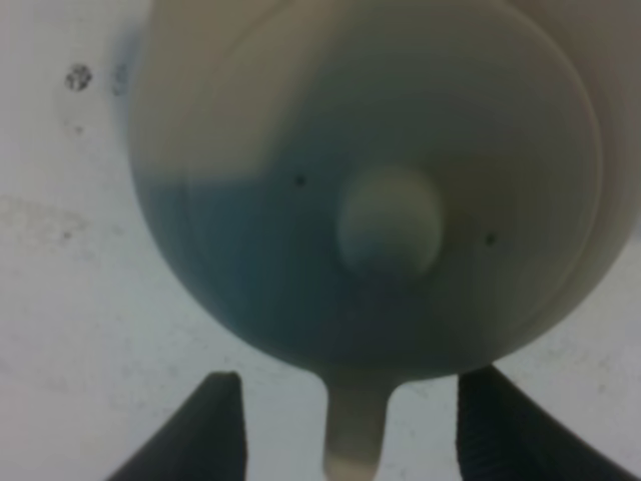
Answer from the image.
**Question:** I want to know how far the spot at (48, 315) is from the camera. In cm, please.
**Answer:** The spot at (48, 315) sits about 17.3 cm away.

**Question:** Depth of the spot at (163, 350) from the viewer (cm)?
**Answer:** 17.6 cm from the camera.

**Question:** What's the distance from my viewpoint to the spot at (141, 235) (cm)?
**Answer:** Maybe 16.2 cm.

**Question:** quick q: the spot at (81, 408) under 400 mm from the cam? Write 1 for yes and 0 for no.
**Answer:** 1

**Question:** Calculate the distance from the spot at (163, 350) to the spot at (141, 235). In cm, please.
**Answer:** Somewhere around 3.6 cm.

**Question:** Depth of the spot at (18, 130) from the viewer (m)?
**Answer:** Around 0.151 m.

